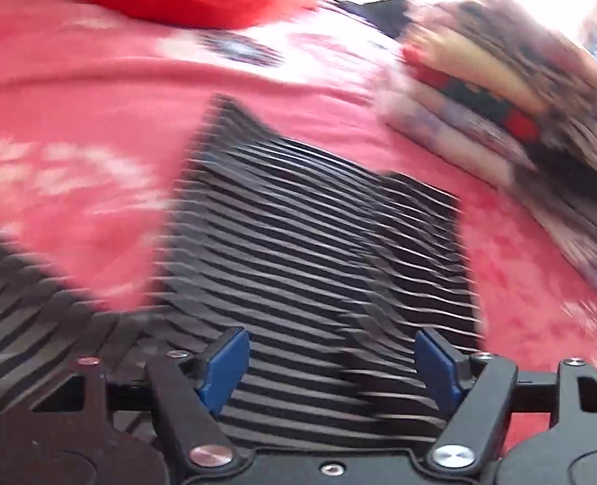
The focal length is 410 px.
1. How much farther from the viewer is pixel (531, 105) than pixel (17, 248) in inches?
approximately 10.2 inches
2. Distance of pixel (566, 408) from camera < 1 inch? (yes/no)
no
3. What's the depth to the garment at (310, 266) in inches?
approximately 10.5 inches
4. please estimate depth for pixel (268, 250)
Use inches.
approximately 10.2 inches
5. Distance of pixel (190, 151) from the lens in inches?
approximately 11.7 inches
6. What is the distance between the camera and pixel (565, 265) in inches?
approximately 18.6 inches
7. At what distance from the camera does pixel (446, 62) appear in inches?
approximately 16.0 inches
